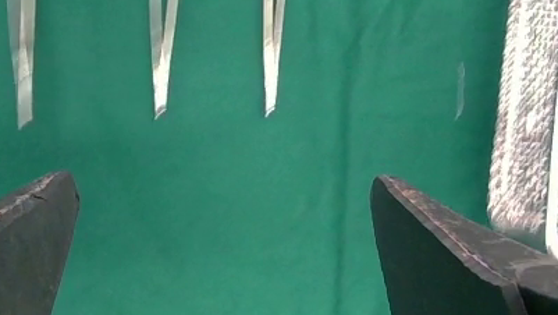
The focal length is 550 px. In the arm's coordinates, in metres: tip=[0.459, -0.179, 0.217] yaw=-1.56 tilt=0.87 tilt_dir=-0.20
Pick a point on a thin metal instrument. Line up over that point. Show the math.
Thin metal instrument: pixel (160, 38)
Going straight down, the gripper lands at: (162, 140)
Gap right in the image: about -0.001 m
Gap up in the image: about 0.063 m
Image right, in the arm's axes = (cos(yaw), sin(yaw)) = (cos(-1.56), sin(-1.56)) = (0.011, -1.000)
Image up, in the arm's axes = (-sin(yaw), cos(yaw)) = (1.000, 0.011)
Move = gap right * image right + gap up * image up = -0.001 * (0.011, -1.000) + 0.063 * (1.000, 0.011) = (0.063, 0.002) m
Target = tip + move = (0.459, -0.179) + (0.063, 0.002) = (0.522, -0.177) m
Length of the move = sqrt(0.063^2 + 0.002^2) = 0.063 m
Lined up before moving (within 0.02 m)? 0.063 >= 0.02, so no
